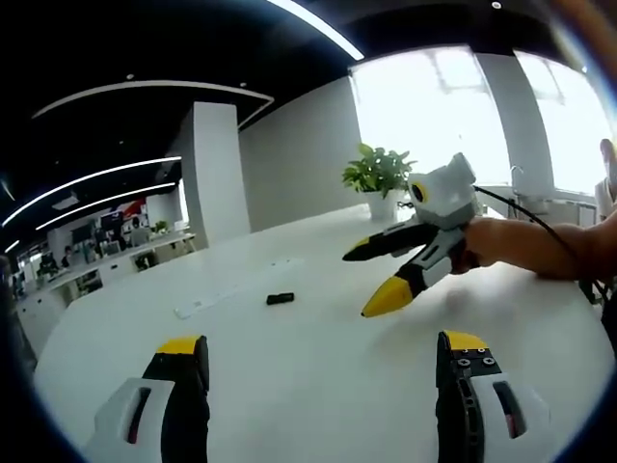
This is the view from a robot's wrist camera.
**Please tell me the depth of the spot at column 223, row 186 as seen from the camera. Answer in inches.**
96.4 in

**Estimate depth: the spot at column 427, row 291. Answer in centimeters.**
25.6 cm

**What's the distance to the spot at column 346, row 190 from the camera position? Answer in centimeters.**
254.5 cm

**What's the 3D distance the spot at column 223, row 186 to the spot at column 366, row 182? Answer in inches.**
86.0 in

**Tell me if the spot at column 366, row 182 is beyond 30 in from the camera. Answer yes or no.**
Yes

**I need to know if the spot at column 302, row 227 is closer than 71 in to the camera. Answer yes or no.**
Yes

